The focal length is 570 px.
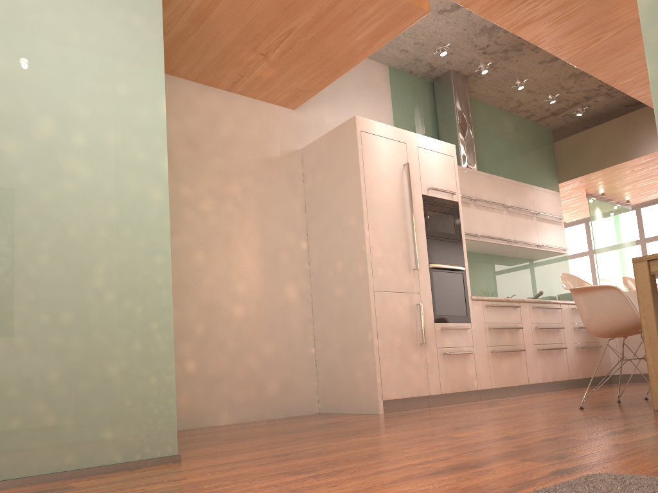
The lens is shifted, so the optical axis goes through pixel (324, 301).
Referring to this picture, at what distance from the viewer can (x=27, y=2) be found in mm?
2161

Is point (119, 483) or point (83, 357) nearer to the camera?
point (119, 483)

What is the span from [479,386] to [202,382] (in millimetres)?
2320

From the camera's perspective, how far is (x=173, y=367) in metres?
2.30

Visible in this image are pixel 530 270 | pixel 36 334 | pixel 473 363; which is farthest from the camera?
pixel 530 270

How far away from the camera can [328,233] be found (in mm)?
4608

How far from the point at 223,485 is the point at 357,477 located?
15.4 inches

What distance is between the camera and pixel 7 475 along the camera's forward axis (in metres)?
1.89

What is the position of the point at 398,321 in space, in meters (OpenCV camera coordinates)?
(0.56, 0.15, 4.33)

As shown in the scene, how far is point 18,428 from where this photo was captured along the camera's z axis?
1933 millimetres

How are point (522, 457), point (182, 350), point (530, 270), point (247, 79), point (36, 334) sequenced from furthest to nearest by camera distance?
point (530, 270) → point (247, 79) → point (182, 350) → point (36, 334) → point (522, 457)

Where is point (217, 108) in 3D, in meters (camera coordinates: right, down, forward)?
(-0.85, -1.53, 4.48)

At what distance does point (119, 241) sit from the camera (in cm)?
224

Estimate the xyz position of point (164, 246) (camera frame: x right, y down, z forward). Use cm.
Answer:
(-66, -23, 235)

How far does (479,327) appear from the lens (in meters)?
4.93

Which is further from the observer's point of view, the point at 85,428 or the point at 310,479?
the point at 85,428

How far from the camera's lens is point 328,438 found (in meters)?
2.74

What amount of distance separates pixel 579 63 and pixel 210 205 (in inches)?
132

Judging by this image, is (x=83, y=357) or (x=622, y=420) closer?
(x=83, y=357)

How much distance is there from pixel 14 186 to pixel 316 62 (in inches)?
110

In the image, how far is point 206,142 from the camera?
14.3ft

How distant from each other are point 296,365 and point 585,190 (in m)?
5.51

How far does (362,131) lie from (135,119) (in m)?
2.38
